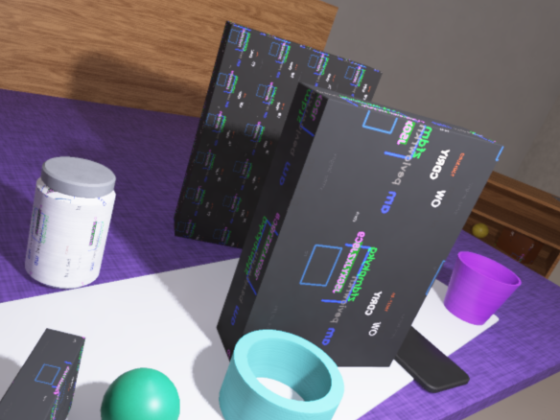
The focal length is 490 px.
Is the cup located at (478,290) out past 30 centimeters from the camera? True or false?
True
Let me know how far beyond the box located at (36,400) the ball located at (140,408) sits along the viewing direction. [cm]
About 4.6 centimeters further away.
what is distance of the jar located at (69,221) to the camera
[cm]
45.1 centimeters from the camera.
